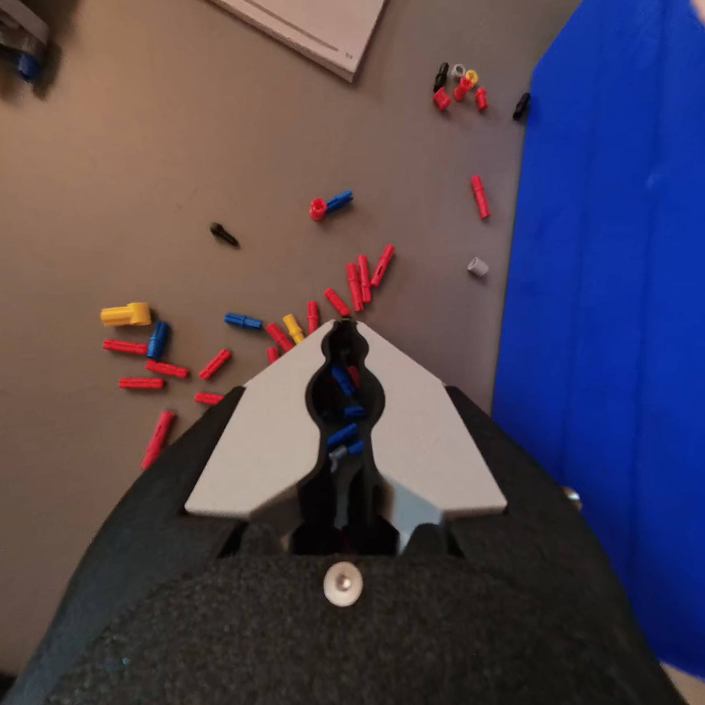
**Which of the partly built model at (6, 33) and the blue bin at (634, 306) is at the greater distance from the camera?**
The partly built model.

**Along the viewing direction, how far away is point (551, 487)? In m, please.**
0.07 m.

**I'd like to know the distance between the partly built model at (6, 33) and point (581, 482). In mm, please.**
274 mm.

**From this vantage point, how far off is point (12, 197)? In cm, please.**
13 cm.

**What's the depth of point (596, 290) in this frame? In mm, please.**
124 mm.

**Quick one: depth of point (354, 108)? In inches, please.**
7 in.

